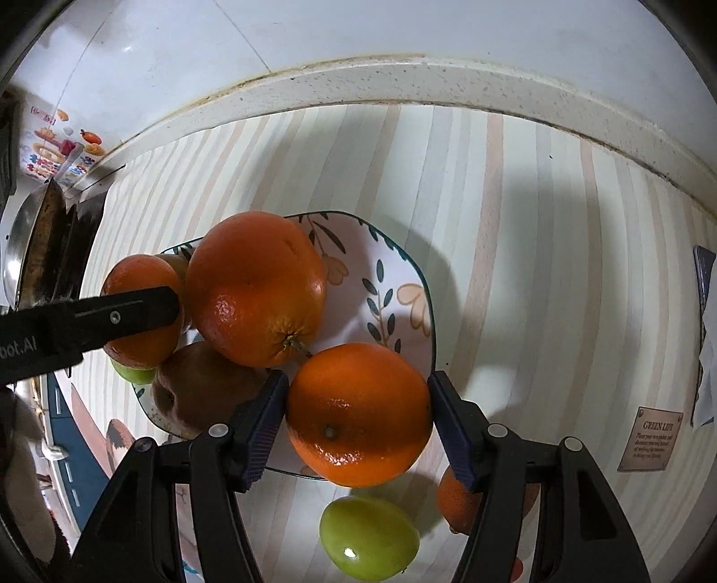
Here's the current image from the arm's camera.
If you measured straight from the point at (338, 372) to the point at (382, 211) with a ruler, what would you get in cm?
11.9 centimeters.

What's the depth of the point at (188, 425) in this frame in cm?
12.0 centimeters.

I wonder if the point at (382, 211) is further away from the camera than the point at (164, 398).
Yes.

What margin of depth does the point at (482, 111) have over the point at (338, 372) in cm?
6.8 centimeters.

Camera-to-point at (391, 149) range in cm?
18.1 centimeters.

What is the distance between the camera and the point at (379, 310) in cm?
15.3 centimeters.

I need the actual distance from the point at (482, 111) to the point at (391, 149), not the on-screen one. Measure in cm.
8.5 centimeters.

How far off is the point at (164, 398) from the point at (188, 425) in cm?
2.1 centimeters.

